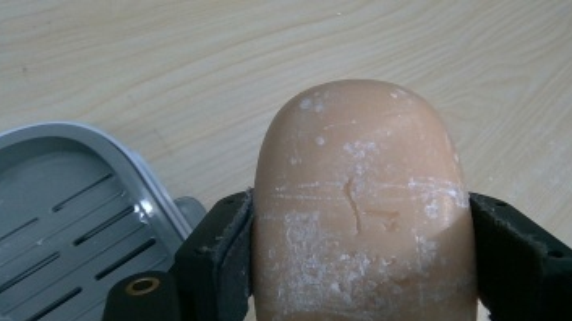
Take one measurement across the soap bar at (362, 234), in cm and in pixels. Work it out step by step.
Physical span ≈ 5.1 cm
Endpoints: (253, 234), (472, 234)
Span in pixels = 472 - 253 = 219 px
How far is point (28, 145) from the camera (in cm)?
16.3
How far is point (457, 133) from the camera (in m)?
0.277
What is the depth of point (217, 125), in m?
0.210
